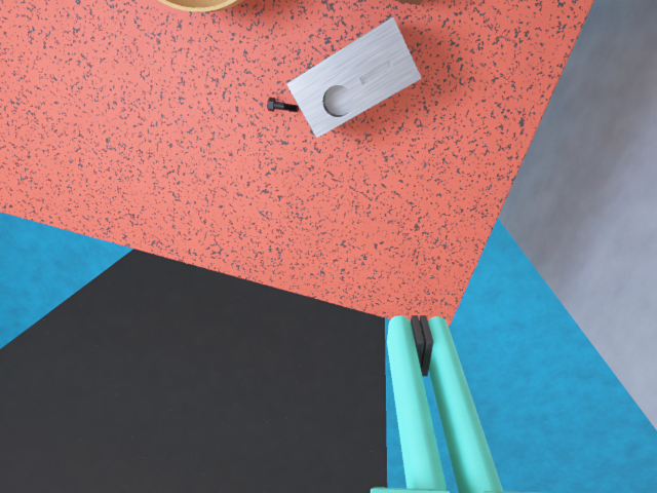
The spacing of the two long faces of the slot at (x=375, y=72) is 0.006m.
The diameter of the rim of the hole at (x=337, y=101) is 0.027m.
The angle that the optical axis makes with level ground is 66 degrees.
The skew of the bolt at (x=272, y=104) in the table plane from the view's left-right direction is 9 degrees.
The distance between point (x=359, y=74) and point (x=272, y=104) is 0.115m.
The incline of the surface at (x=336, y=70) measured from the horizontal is 0 degrees.
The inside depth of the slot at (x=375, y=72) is 0.003m.
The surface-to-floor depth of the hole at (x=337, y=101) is 0.017m.
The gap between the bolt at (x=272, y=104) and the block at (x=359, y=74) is 0.013m.
